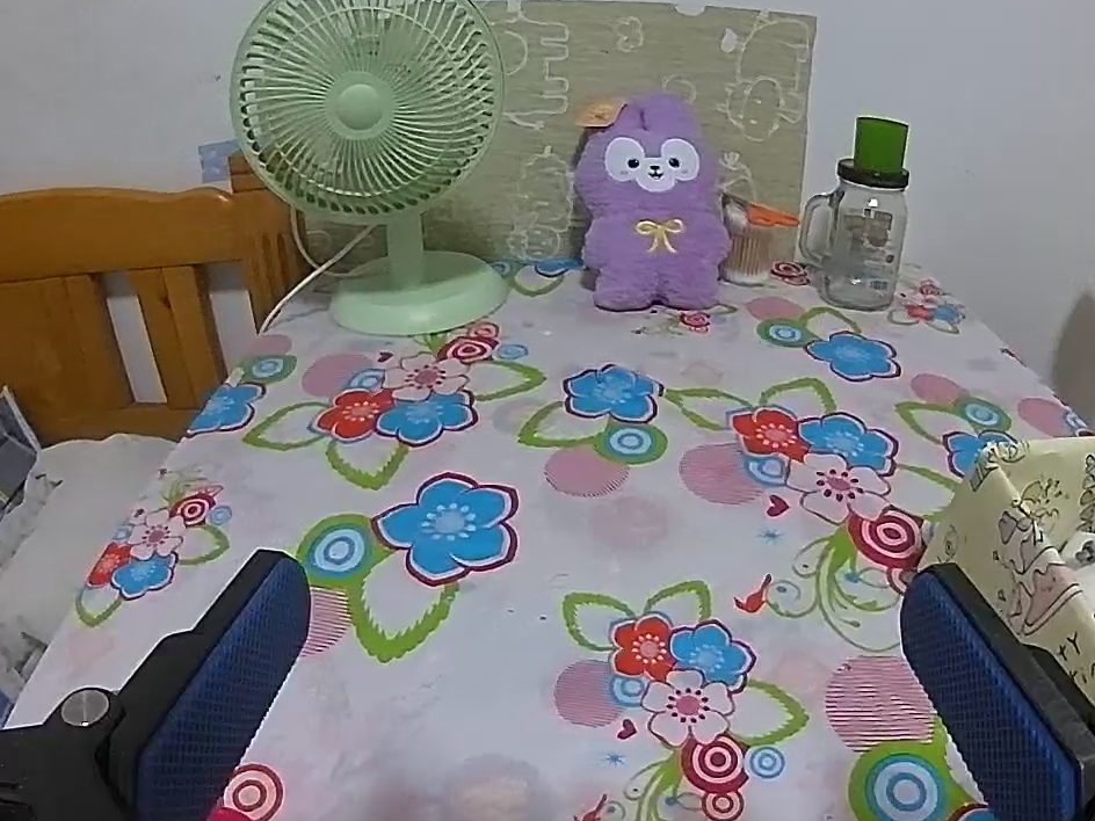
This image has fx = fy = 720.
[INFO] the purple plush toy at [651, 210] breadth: 13.5cm.
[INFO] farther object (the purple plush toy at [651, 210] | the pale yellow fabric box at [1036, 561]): The purple plush toy.
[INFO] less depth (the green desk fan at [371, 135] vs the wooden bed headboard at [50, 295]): The green desk fan.
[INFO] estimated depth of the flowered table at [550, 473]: 44.3cm.
